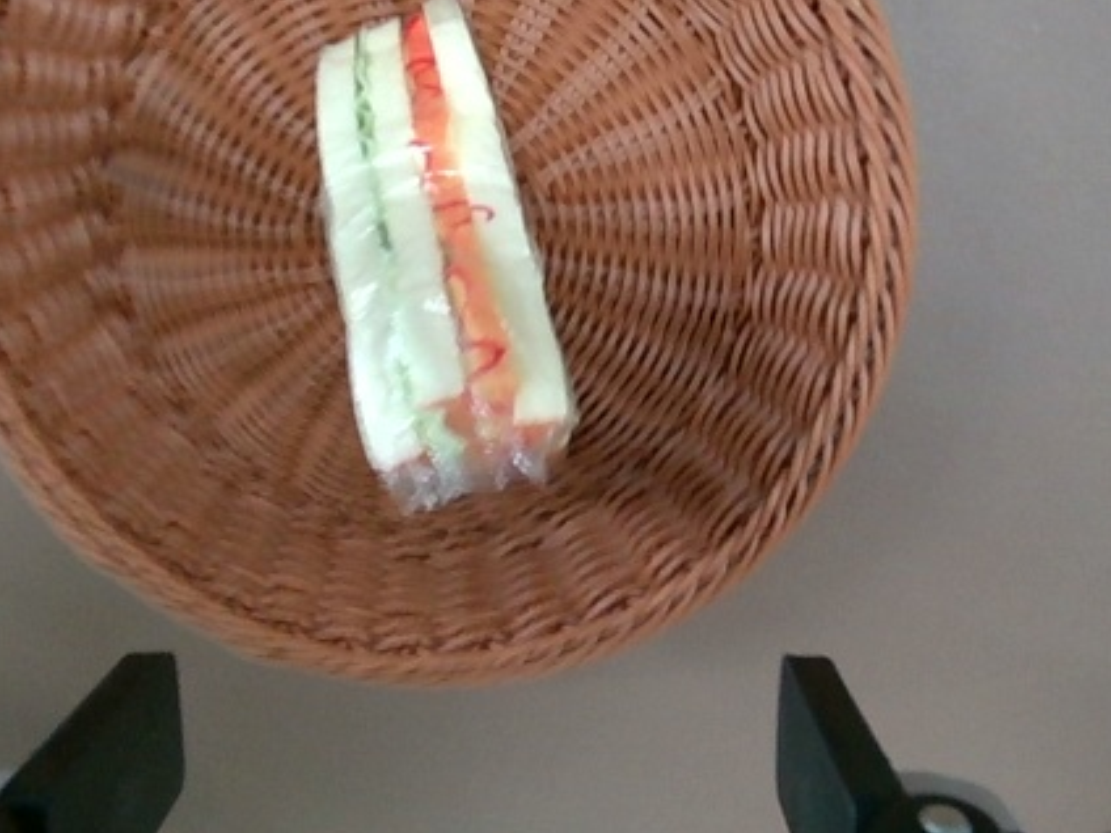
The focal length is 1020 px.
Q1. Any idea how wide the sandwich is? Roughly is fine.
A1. 5 cm

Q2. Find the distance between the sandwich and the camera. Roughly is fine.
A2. 26 cm

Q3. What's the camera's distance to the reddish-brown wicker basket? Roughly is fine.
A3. 31 cm

